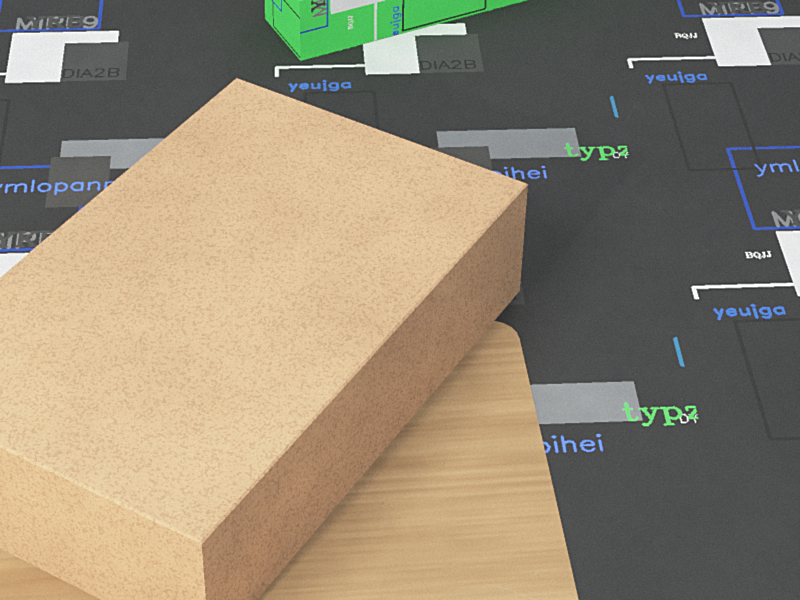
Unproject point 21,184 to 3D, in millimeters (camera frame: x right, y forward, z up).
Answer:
(-172, 860, 53)

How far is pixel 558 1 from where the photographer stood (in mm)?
986

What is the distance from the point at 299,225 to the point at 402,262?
46 mm

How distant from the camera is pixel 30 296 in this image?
71.1 cm

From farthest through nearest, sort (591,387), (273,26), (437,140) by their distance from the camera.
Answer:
1. (273,26)
2. (437,140)
3. (591,387)

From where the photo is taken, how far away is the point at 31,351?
2.256 ft

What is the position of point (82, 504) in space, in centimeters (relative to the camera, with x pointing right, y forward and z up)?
(-10.8, 64.4, -7.0)

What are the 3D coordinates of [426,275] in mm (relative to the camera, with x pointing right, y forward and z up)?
(10, 724, 9)

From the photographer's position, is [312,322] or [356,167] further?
[356,167]

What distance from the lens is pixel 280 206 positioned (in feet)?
2.477

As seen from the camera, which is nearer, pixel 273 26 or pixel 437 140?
pixel 437 140

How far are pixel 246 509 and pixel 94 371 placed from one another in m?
0.083

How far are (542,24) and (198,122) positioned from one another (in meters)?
0.243

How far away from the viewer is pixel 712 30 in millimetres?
967

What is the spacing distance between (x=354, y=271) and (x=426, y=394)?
2.47 inches

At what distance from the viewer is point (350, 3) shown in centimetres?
93.2

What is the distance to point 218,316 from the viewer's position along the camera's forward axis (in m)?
0.704

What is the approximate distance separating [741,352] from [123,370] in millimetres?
261

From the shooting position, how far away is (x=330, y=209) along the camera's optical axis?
754mm

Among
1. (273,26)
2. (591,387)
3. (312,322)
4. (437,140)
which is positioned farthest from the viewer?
(273,26)

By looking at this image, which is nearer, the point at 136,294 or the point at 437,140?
the point at 136,294

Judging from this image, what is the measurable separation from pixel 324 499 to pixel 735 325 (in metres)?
0.205

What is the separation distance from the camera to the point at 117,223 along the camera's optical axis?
2.444 feet
